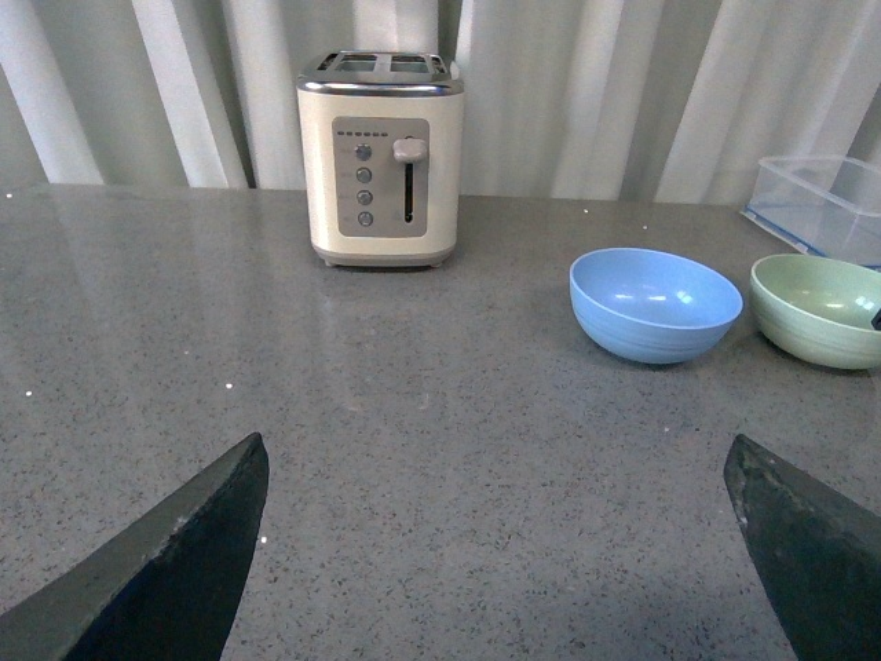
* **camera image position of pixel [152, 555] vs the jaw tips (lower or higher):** lower
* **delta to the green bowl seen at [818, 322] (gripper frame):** right 27.5 cm, down 12.4 cm and forward 28.1 cm
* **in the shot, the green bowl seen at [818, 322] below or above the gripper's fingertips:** above
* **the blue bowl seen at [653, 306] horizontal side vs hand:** right
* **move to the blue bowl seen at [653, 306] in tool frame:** right 18.1 cm, down 15.0 cm and forward 35.9 cm
